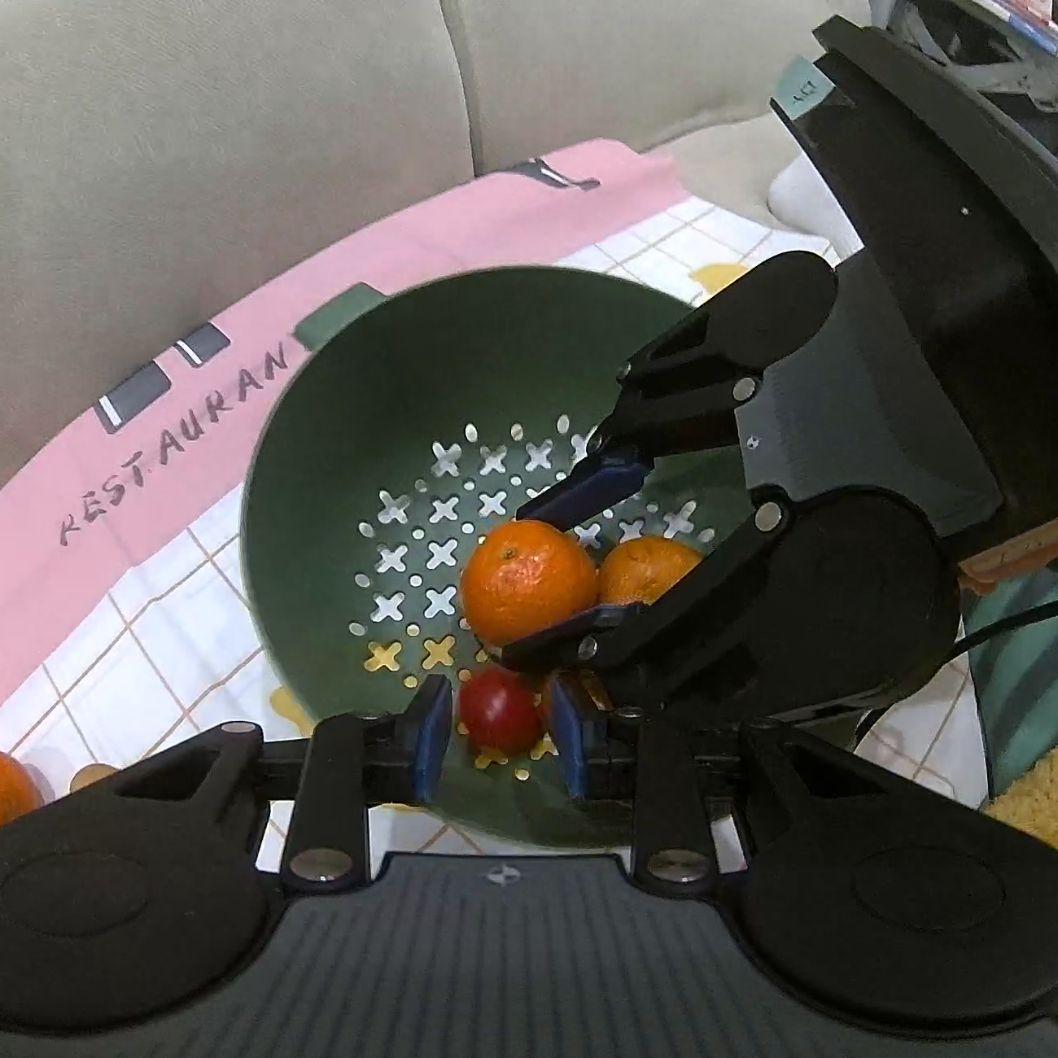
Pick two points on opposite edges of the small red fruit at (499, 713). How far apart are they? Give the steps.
Physical size ≈ 3.1 cm
Endpoints: (487, 666), (511, 758)
Apparent size = √((511 − 487)² + (758 − 666)²) = 95 px
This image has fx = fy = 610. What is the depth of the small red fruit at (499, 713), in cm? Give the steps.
Distance from the camera = focal length × physical size ÷ apparent size = 610 × 3.1 ÷ 95 = 19.9 cm
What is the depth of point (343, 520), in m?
0.221
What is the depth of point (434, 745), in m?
0.113
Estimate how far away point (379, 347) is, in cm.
20.4
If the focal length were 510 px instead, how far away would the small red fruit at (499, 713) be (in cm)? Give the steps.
Distance from the camera = focal length × physical size ÷ apparent size = 510 × 3.1 ÷ 95 = 16.6 cm
